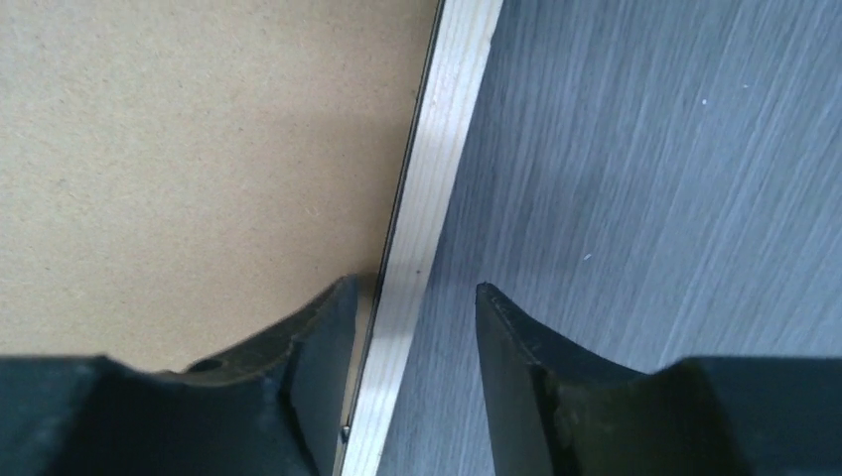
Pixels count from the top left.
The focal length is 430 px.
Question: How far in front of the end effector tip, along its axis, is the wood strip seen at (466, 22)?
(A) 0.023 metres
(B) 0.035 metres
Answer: (B)

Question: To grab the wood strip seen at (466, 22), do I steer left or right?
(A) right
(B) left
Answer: (A)

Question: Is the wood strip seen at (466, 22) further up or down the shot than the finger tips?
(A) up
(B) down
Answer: (A)

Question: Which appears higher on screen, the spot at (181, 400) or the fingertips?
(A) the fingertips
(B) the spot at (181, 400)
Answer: (A)

